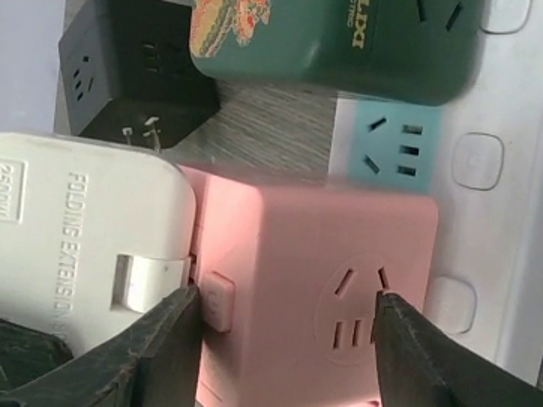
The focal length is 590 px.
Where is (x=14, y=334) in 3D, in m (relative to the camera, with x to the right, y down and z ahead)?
(-0.058, 0.029, 0.133)

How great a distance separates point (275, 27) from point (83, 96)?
0.610 ft

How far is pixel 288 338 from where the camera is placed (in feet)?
0.451

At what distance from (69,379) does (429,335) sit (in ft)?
0.204

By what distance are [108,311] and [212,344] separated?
26 mm

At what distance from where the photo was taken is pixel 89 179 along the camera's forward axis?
0.460ft

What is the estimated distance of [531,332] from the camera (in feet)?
0.556

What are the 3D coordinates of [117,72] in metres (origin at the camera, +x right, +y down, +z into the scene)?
(-0.070, -0.059, 0.275)

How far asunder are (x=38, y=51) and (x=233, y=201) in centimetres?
45.3

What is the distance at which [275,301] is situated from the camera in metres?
0.134

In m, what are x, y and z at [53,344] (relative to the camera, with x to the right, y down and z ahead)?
(-0.051, 0.033, 0.137)

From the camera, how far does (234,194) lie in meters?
0.137

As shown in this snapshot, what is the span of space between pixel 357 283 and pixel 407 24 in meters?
0.064

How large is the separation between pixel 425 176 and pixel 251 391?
8.3cm

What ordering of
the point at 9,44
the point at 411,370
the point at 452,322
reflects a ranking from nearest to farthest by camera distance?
the point at 411,370 < the point at 452,322 < the point at 9,44

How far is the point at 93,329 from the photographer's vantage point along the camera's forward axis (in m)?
0.144

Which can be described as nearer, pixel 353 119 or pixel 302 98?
pixel 353 119

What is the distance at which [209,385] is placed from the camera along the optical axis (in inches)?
5.54

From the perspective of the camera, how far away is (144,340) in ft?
0.341

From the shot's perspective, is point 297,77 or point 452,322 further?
point 452,322

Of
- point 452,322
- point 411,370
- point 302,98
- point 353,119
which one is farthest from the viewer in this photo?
point 302,98

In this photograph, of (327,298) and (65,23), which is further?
(65,23)

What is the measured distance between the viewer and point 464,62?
0.159m
